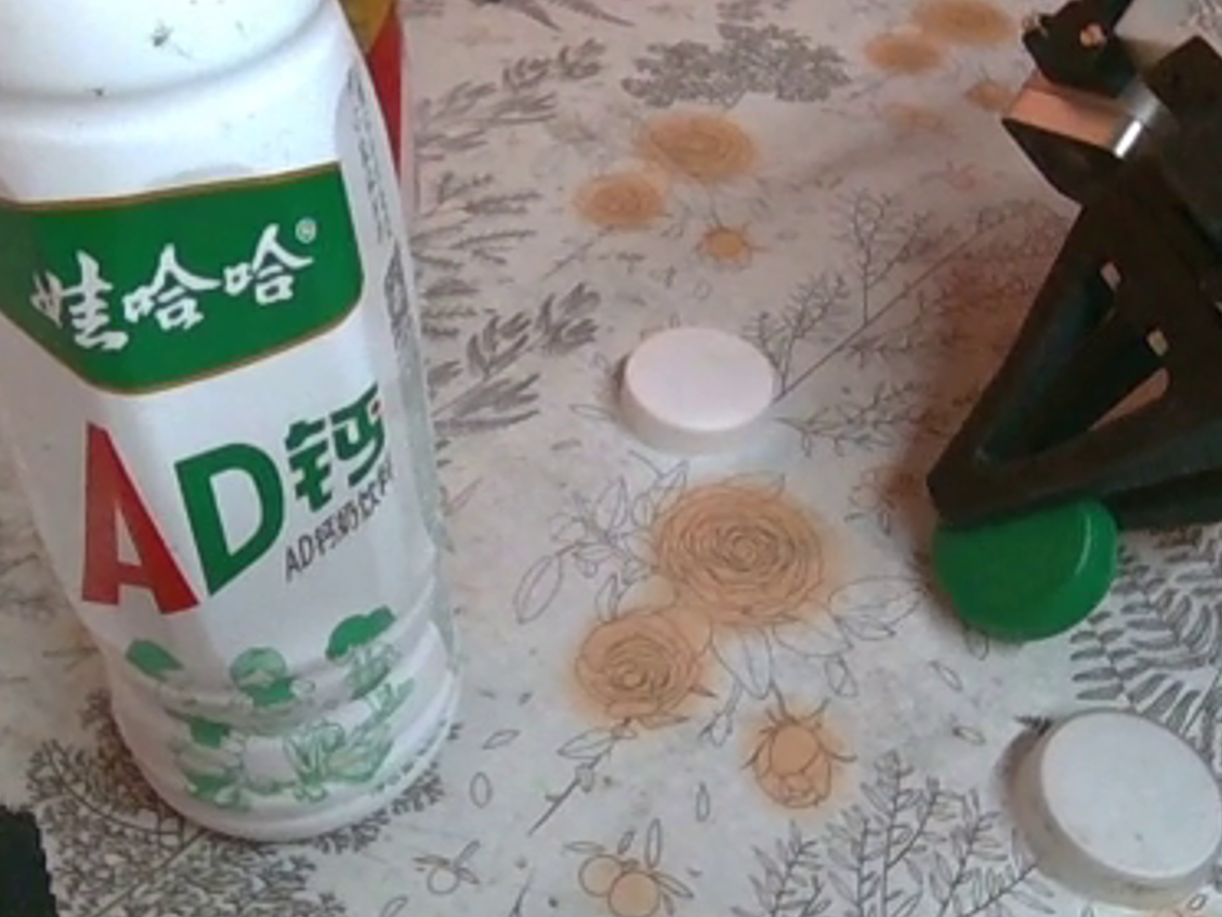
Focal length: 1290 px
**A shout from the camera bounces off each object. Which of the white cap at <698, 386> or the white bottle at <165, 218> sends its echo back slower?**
the white cap

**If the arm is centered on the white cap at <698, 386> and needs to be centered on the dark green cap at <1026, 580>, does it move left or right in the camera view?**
right

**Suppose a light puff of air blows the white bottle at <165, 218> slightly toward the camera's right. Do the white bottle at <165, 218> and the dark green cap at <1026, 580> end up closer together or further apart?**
closer together

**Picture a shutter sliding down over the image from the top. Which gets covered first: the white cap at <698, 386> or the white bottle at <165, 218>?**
the white bottle

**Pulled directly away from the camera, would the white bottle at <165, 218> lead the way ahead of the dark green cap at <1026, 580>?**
no

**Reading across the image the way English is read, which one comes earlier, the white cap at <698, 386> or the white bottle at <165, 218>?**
the white bottle

